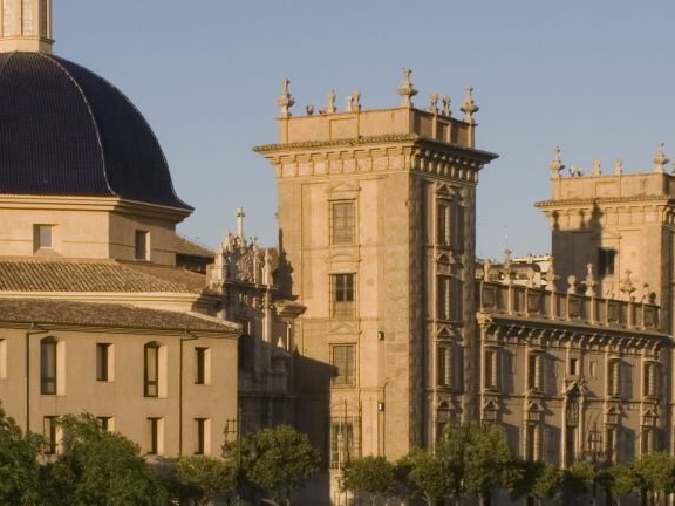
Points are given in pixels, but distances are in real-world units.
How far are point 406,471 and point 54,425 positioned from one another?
14.6 m

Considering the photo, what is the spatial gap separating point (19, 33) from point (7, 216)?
23.0 ft

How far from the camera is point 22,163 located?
73213 millimetres

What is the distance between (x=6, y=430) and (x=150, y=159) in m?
34.7

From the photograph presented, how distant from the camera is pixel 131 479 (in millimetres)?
42207

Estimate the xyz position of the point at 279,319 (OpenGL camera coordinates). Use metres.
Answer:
(-1.69, -1.93, -75.39)

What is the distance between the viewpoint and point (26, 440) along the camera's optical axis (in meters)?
41.7

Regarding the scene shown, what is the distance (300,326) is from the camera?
7698cm

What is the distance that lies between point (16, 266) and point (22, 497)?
3104 cm

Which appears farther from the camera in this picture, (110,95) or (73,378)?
(110,95)

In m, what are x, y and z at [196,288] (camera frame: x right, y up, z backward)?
(-3.84, -0.97, -70.24)

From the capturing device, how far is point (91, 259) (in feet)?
239

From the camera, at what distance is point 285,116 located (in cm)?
7882

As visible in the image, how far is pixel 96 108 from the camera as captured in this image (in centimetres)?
7495

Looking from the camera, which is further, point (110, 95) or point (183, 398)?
point (110, 95)

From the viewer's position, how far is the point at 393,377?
2973 inches

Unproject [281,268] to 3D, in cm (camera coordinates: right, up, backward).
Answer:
(-167, -48, -7756)

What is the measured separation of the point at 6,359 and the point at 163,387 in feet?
17.1

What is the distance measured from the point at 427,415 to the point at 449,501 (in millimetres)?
2835

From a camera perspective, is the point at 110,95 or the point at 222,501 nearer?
the point at 222,501

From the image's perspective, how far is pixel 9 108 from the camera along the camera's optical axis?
74.2 m
